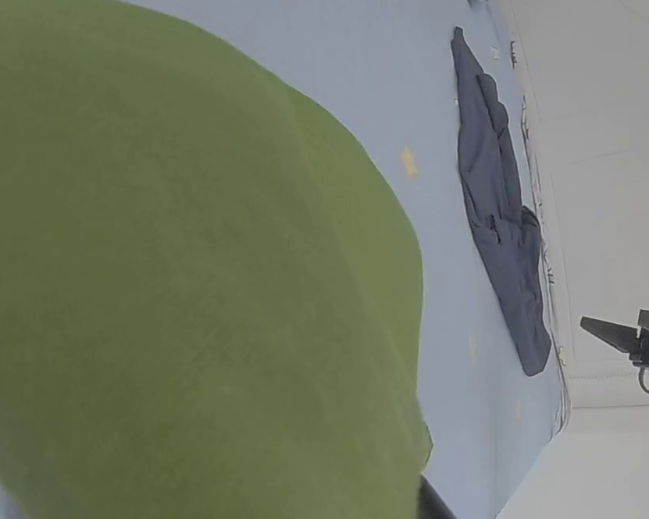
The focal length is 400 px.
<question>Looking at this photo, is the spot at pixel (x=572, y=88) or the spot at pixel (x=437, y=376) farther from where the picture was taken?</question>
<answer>The spot at pixel (x=572, y=88)</answer>
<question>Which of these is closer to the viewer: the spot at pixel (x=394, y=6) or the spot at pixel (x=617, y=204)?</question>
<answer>The spot at pixel (x=394, y=6)</answer>
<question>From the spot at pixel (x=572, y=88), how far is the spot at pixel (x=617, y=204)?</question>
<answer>13.4 inches</answer>
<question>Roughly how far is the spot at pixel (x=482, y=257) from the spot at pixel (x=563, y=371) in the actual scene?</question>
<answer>21.1 inches</answer>
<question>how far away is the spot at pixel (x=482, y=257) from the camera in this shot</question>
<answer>21.2 inches</answer>
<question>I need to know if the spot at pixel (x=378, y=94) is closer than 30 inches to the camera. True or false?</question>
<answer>True</answer>
